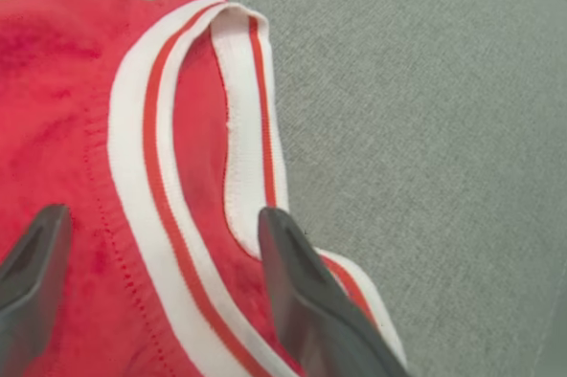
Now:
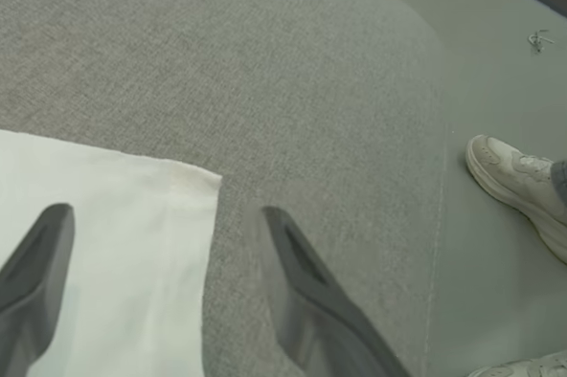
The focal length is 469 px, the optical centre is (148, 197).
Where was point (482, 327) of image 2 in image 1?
out of view
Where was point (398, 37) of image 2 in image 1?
[558, 53]
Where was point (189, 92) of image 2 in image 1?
[320, 104]
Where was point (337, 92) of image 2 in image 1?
[478, 114]
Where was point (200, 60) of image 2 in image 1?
[336, 69]
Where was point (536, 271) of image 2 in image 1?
out of view
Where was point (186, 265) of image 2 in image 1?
hidden
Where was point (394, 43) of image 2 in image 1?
[552, 59]
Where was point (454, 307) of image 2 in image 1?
[557, 337]
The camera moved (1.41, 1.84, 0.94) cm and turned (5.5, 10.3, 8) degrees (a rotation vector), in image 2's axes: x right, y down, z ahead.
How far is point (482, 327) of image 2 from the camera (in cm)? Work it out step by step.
Same point in image 1: out of view, so can't triangulate
Estimated depth ≈ 63.7 cm
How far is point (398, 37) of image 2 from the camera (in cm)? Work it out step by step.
Same point in image 1: (558, 53)
Lens distortion: too large to triangulate
Estimated depth ≈ 31.3 cm
